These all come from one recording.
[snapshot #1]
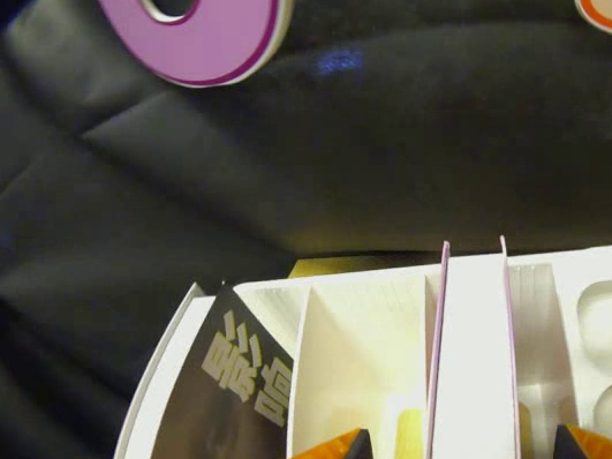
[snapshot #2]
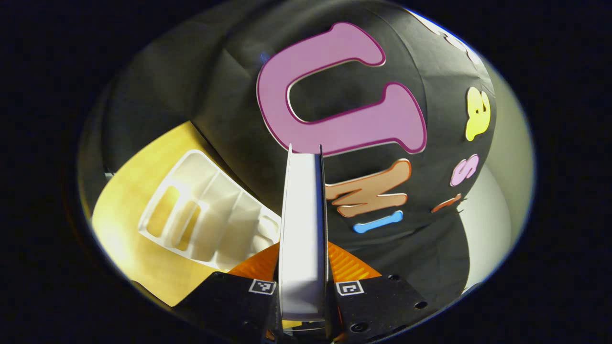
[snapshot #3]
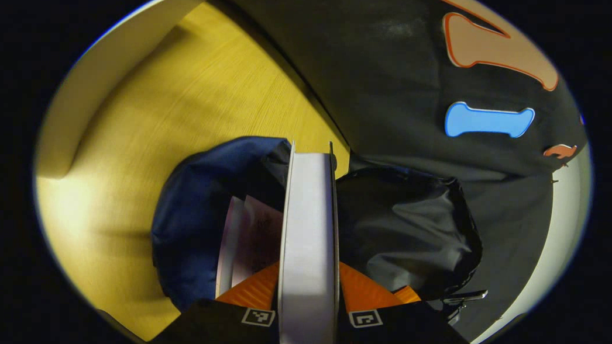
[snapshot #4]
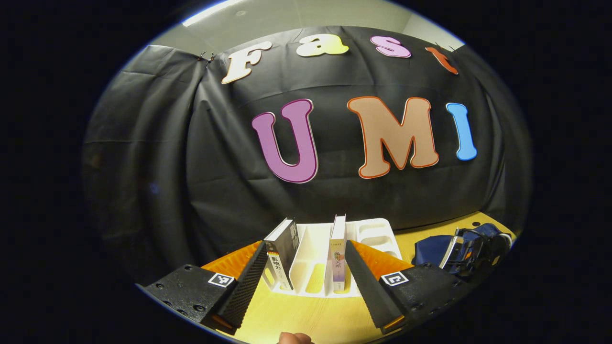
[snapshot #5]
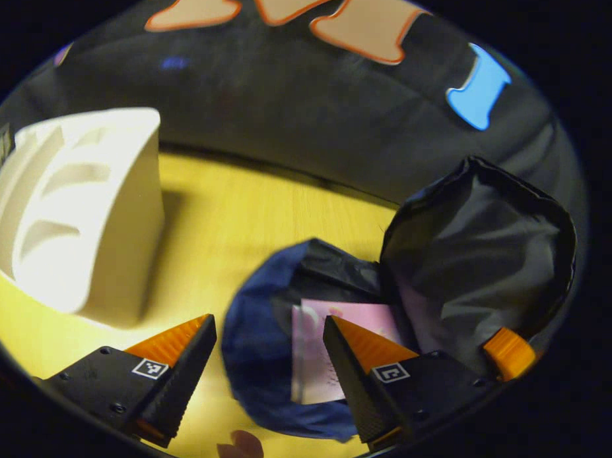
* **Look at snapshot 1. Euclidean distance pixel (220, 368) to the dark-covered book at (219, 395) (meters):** 0.018
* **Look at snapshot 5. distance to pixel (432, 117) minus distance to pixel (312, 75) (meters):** 0.064
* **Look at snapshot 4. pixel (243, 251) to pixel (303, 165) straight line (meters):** 0.496
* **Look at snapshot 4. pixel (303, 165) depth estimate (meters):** 0.592
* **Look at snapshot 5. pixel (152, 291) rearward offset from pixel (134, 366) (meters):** 0.170
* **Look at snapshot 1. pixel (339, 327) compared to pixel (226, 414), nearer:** pixel (226, 414)
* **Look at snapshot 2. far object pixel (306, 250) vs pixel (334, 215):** pixel (334, 215)
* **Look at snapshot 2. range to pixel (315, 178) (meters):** 0.139
